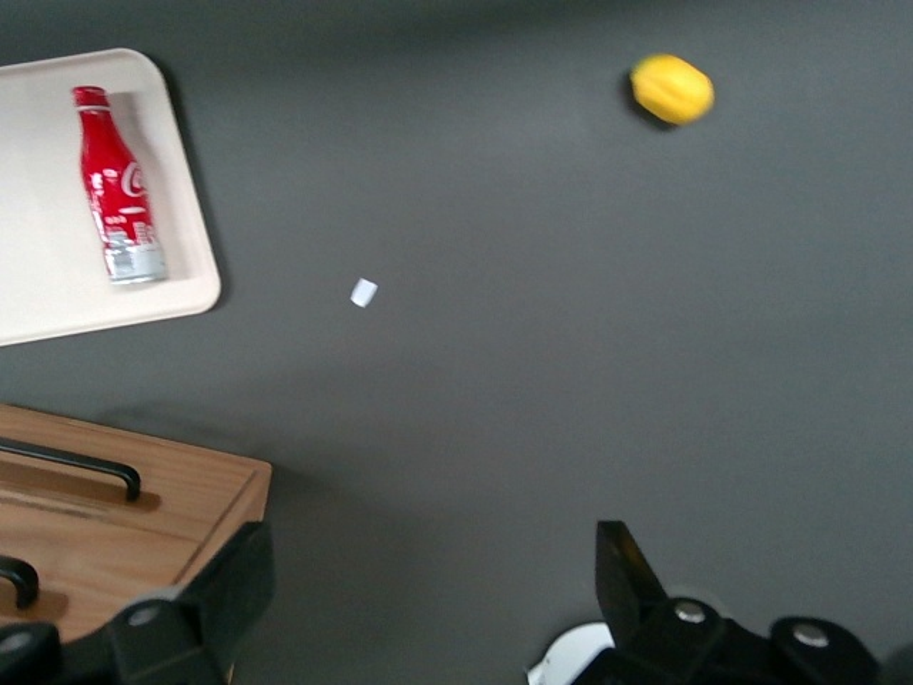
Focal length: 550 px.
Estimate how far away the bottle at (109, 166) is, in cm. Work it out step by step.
Actual size ≈ 19.6 cm
Opposite edges: (88, 86), (140, 281)
Size in the image = sqrt((140 - 88)^2 + (281 - 86)^2) = 202 px
Depth = focal length * actual size / size in the image = 550 * 19.6 / 202 = 53.4 cm
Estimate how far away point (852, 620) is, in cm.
76.3
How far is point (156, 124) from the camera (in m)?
0.57
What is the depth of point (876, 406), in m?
0.69
